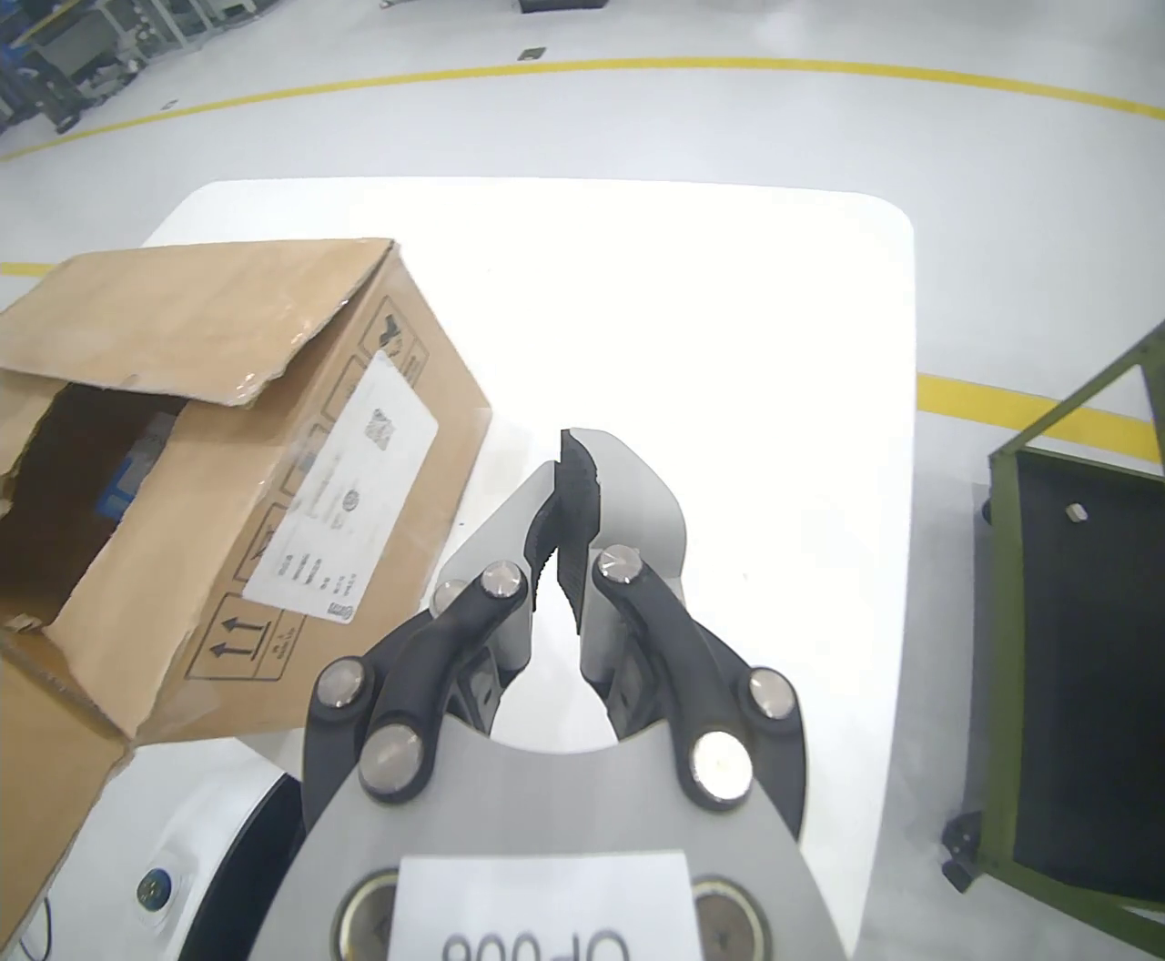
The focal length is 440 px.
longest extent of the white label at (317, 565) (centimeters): 12.8
